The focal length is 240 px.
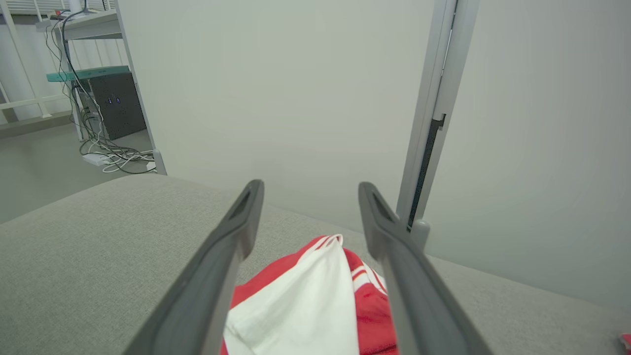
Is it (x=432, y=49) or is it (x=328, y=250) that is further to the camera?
(x=432, y=49)

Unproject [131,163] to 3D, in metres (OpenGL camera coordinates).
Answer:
(-1.040, 0.062, -1.354)

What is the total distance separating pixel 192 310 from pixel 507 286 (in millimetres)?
370

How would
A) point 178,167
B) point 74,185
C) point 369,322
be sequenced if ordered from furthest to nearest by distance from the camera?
point 74,185 > point 178,167 > point 369,322

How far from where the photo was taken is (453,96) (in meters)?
0.45

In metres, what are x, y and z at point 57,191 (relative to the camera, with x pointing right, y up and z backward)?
(-1.247, -0.082, -1.118)

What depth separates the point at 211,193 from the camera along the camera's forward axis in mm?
469

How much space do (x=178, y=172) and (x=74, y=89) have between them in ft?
4.10

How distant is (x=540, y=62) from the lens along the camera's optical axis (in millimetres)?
368

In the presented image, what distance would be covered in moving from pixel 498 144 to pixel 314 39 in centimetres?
42.3

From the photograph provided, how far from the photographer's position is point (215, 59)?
66.0 cm

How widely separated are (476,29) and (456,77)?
0.258ft

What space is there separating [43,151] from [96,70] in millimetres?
681

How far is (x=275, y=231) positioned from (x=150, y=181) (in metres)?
0.34

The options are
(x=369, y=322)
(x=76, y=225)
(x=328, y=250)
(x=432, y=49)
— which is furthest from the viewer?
(x=432, y=49)

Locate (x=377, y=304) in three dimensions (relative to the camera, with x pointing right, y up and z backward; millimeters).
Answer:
(44, -90, -166)

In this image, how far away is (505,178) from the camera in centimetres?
45.6

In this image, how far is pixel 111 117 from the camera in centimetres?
166.0

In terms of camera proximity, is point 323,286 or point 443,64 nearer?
point 323,286

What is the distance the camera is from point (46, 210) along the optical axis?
0.40 meters

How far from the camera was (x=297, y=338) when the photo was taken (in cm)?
15.0

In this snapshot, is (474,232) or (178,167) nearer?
(474,232)

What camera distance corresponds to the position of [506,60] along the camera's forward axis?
0.39 meters
